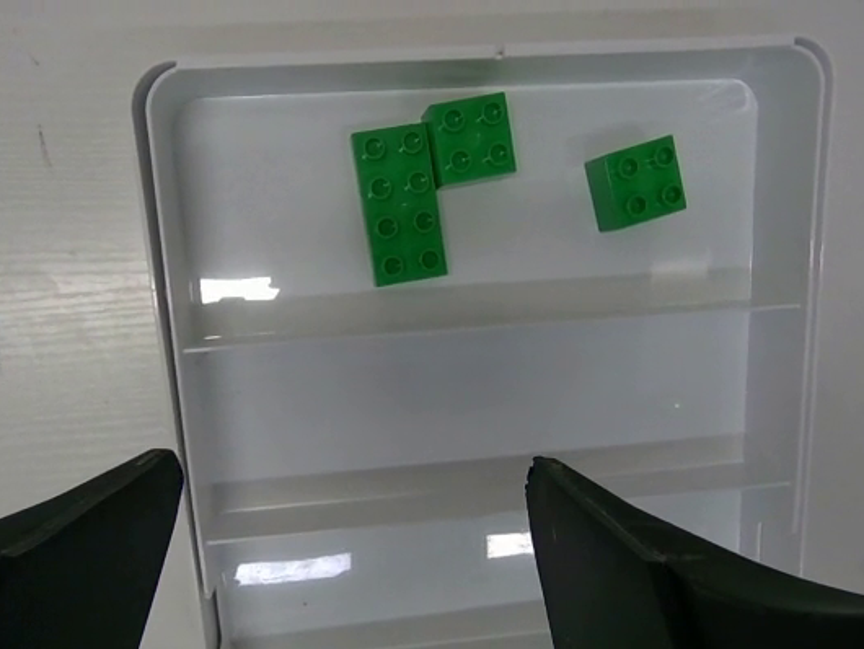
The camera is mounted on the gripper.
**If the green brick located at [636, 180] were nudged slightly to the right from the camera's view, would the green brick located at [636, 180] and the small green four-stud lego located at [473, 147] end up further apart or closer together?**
further apart

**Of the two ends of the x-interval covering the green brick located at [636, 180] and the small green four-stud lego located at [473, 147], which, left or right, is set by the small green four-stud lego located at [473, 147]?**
left

